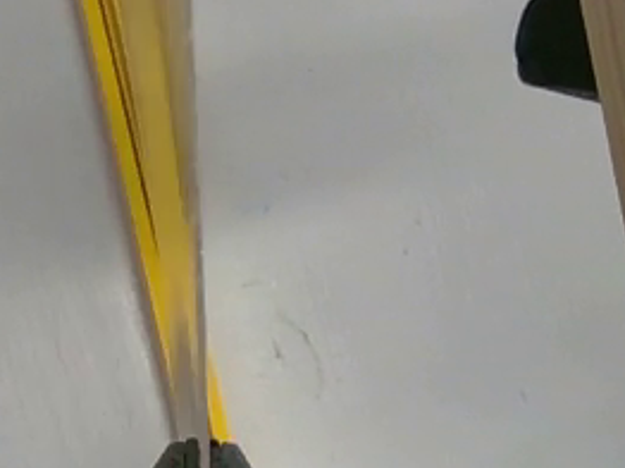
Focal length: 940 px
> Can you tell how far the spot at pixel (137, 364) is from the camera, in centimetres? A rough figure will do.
Roughly 42 cm.
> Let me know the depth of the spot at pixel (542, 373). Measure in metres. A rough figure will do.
About 0.51 m.
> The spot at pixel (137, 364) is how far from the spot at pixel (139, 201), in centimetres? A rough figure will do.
Around 7 cm.
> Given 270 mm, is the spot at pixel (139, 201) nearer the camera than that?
no
